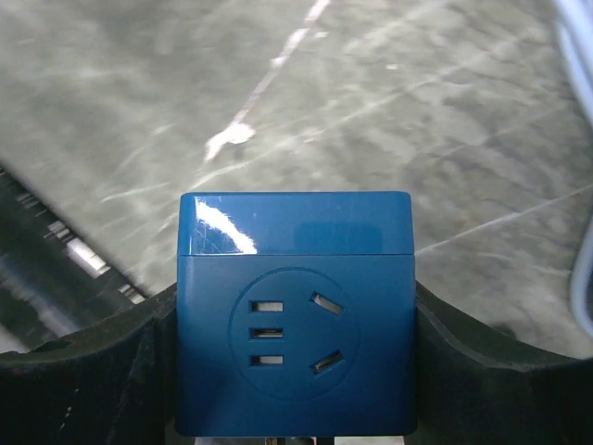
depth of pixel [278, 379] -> 100mm
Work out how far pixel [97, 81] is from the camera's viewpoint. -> 231mm
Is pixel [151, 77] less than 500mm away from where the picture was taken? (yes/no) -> yes
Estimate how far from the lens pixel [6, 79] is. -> 249mm
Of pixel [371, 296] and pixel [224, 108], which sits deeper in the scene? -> pixel [224, 108]
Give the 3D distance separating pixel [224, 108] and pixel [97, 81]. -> 78mm
